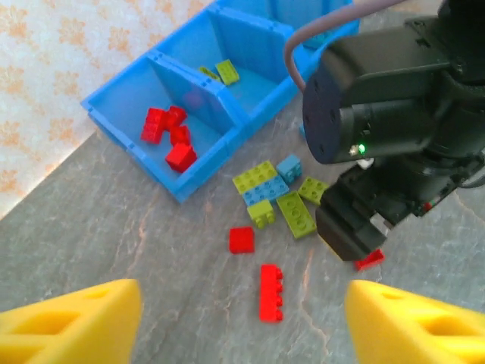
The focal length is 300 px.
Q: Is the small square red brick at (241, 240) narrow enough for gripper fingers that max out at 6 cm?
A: Yep
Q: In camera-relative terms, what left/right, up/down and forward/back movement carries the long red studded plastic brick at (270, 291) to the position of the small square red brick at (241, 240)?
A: Left by 3.4 cm, up by 5.0 cm, forward by 5.5 cm
